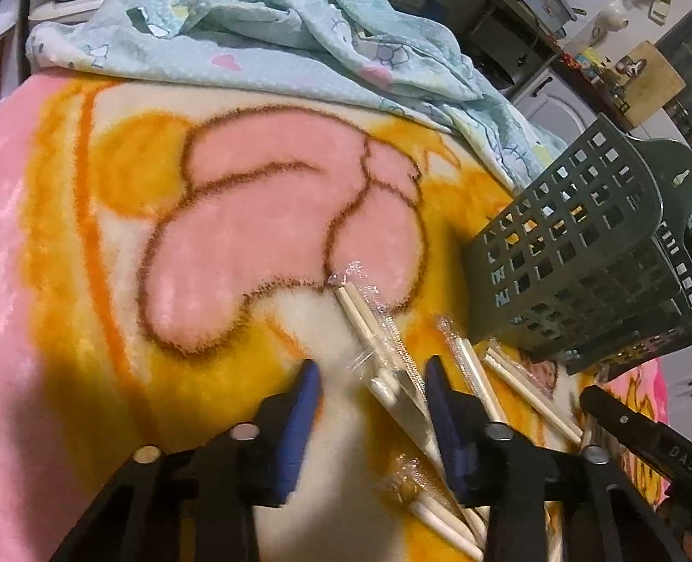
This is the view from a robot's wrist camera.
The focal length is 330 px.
Which is closer to where the photo was taken from, the surface at (490, 104) or the surface at (501, 219)?
the surface at (501, 219)
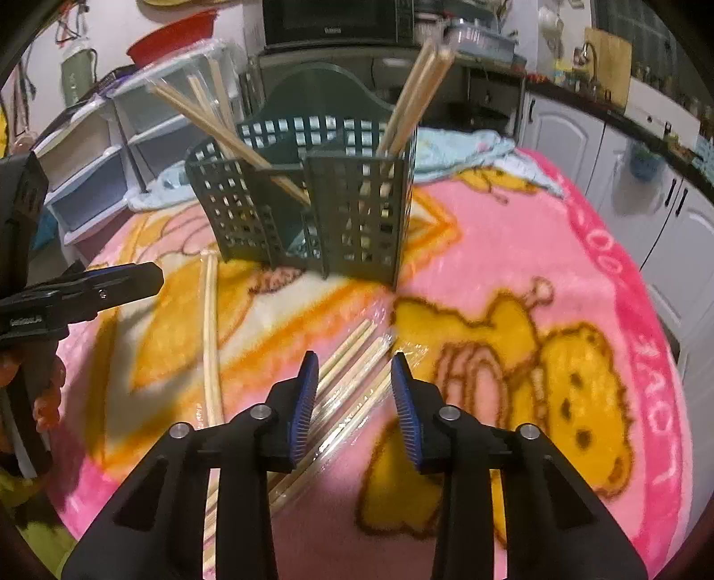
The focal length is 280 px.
Which is closer to where the photo was taken from, the surface at (483, 87) or the surface at (141, 391)?
the surface at (141, 391)
